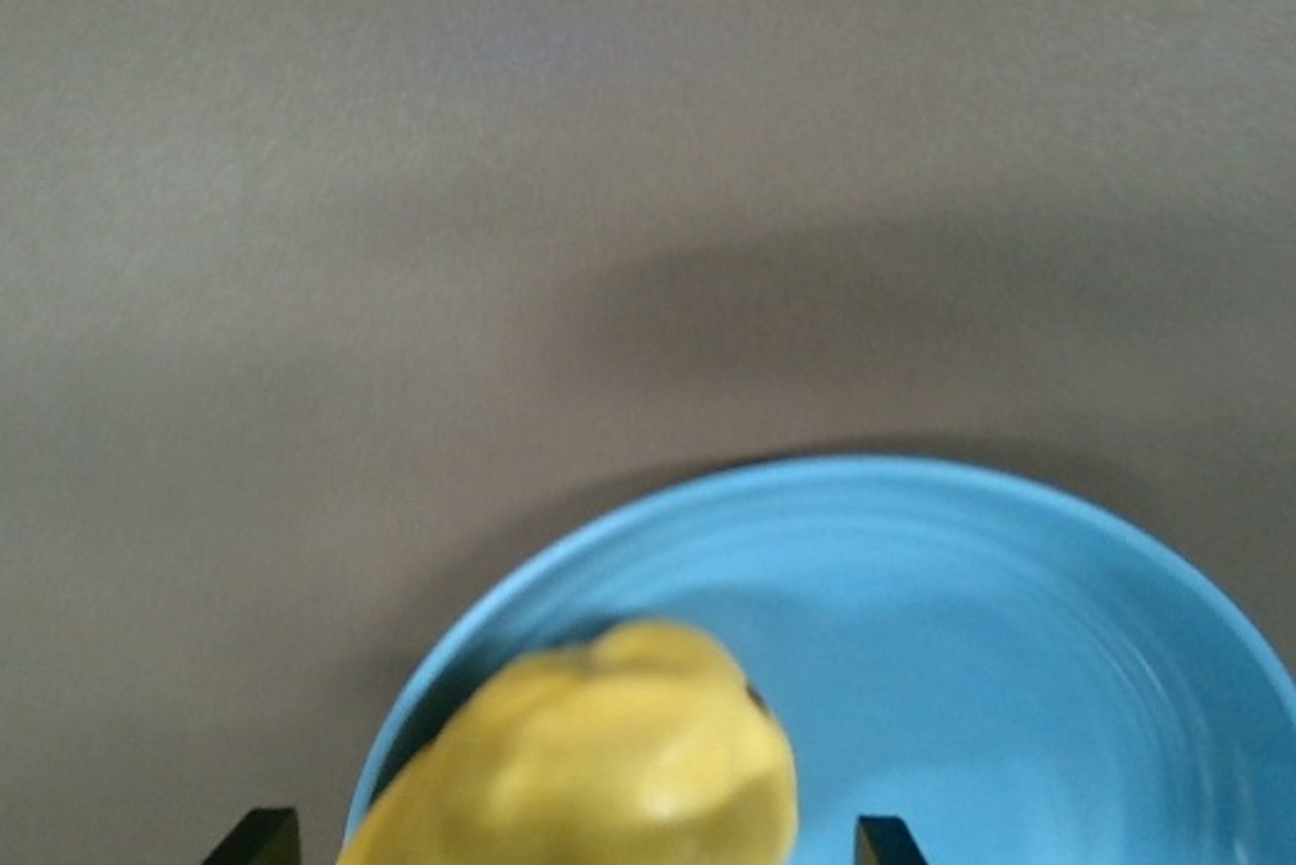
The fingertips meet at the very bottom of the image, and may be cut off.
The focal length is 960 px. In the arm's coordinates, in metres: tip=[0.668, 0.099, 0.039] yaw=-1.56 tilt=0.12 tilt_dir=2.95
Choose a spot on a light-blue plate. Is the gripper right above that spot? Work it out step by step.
Light-blue plate: at (996, 669)
Spot straight below the gripper: (586, 836)
Gap right in the image ≈ 0.083 m
Gap up in the image ≈ 0.012 m
Image right, in the arm's axes = (cos(yaw), sin(yaw)) = (cos(-1.56), sin(-1.56)) = (0.011, -1.000)
Image up, in the arm's axes = (-sin(yaw), cos(yaw)) = (1.000, 0.011)
Move = gap right × image right + gap up × image up = 0.083 × (0.011, -1.000) + 0.012 × (1.000, 0.011) = (0.013, -0.083) m
Goal = tip + move = (0.668, 0.099) + (0.013, -0.083) = (0.681, 0.016) m
Distance to move = √(0.013² + (-0.083)²) = 0.084 m
Lined up (within 0.02 m)? 0.084 ≥ 0.02, so no
